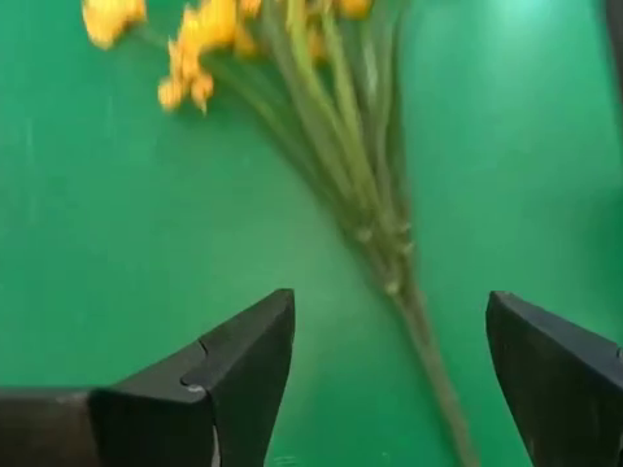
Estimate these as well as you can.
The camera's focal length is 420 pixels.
<question>How far does the camera sit from the surface at (331,402), in millimetres?</question>
<answer>151</answer>
<question>Of the two, the surface at (99,378) and the surface at (44,157), which one is farther back?</question>
<answer>surface at (44,157)</answer>
<question>Range to the surface at (329,341), in millimetres?</question>
<answer>158</answer>
<question>How much farther from the viewer is the surface at (400,69) than the surface at (565,206), in millimetres?</question>
<answer>32</answer>
<question>How far does the camera sit from the surface at (526,197), in millimetres?</question>
<answer>170</answer>
<question>What is the distance between the surface at (565,206) and the surface at (526,197), measured point to point, in millimetres?</question>
<answer>16</answer>
